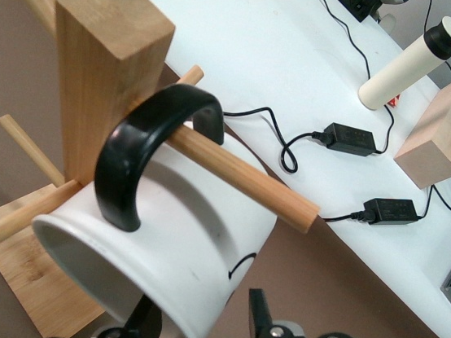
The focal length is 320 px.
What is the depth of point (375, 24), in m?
0.878
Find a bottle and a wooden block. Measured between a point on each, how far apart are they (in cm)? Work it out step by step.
Bottle: at (413, 57), depth ≈ 61.4 cm
Wooden block: at (442, 135), depth ≈ 63.6 cm
Offset across the image ≈ 16.6 cm
Depth offset = 63.6 - 61.4 = 2.2 cm
Distance = sqrt(offset across the image^2 + depth offset^2) = sqrt(16.6^2 + 2.2^2) = 16.7 cm
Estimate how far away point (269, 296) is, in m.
0.447
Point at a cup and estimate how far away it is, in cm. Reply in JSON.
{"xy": [182, 234], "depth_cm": 12.1}
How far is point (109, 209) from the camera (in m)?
0.104
